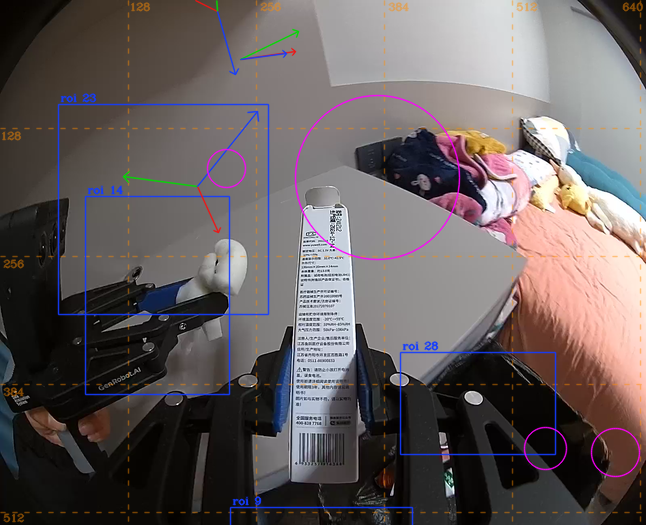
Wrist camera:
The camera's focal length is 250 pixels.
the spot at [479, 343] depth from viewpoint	12.1 in.
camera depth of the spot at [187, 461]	1.9 in.
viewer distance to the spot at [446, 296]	10.7 in.
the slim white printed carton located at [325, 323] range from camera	4.2 in.
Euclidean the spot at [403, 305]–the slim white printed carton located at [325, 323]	7.6 in.
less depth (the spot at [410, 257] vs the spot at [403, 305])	The spot at [403, 305].
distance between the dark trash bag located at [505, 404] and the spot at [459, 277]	9.1 in.
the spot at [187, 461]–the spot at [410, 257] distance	13.0 in.
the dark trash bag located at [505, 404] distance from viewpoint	10.7 in.
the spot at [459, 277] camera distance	11.3 in.
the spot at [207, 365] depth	10.2 in.
